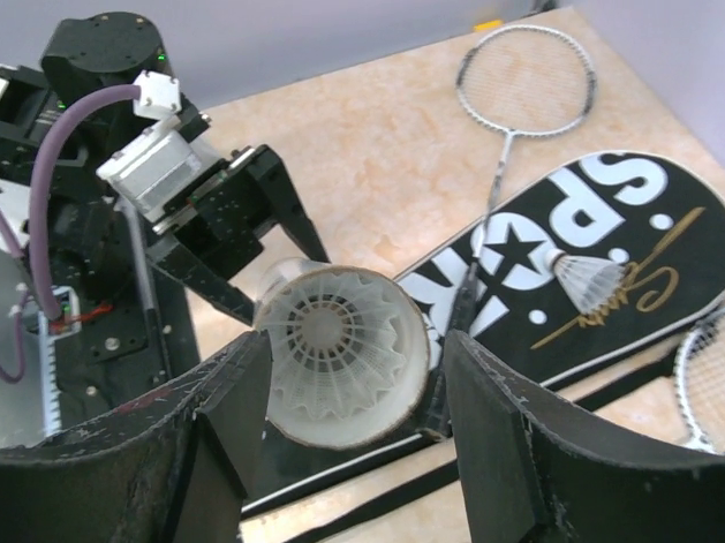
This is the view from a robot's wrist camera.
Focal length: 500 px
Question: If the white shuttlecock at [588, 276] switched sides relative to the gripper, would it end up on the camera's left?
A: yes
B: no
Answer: A: yes

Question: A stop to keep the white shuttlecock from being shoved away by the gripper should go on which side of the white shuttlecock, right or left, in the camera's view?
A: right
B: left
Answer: A: right

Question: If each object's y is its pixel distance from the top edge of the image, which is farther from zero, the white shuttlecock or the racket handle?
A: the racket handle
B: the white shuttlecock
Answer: A: the racket handle

